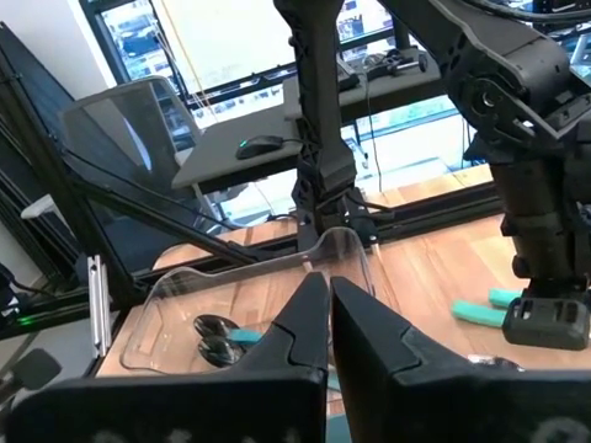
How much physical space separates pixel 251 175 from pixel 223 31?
219.8cm

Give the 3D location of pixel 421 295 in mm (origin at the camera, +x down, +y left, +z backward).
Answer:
(92, -156, -492)

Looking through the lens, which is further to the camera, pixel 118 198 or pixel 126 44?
pixel 126 44

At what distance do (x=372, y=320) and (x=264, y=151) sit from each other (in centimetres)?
94.1

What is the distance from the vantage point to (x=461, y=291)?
18.86 inches

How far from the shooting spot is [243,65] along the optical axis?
9.508 ft

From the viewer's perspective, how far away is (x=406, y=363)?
0.201ft

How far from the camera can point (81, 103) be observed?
72.42 inches

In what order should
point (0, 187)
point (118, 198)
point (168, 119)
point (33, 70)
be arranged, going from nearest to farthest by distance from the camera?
point (118, 198), point (168, 119), point (0, 187), point (33, 70)

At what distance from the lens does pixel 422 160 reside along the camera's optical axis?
281.4 centimetres

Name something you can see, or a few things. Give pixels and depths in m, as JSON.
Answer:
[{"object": "tray", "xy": [255, 302], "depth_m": 0.574}]

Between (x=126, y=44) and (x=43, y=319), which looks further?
(x=126, y=44)

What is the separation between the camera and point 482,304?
1.478 ft

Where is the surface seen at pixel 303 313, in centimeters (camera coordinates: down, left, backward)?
(1.8, -0.2, -7.9)

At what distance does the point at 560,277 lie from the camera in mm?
329

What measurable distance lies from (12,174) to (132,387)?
9.534ft

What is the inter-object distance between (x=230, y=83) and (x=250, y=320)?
2705 millimetres

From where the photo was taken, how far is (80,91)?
9.794 ft
